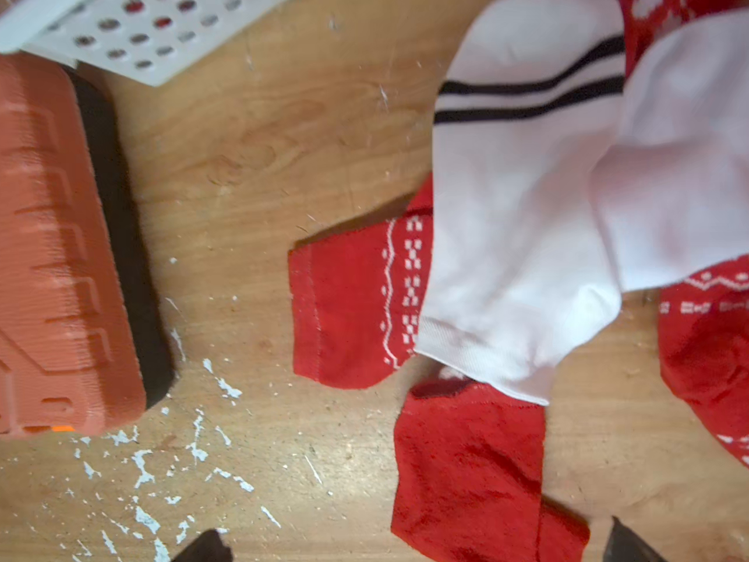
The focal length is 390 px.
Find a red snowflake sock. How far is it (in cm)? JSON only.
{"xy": [473, 514], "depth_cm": 22.5}
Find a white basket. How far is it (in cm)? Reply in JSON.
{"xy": [147, 38], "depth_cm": 18.7}
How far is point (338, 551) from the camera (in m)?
0.267
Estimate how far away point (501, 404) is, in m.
0.215
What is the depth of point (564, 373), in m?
0.212
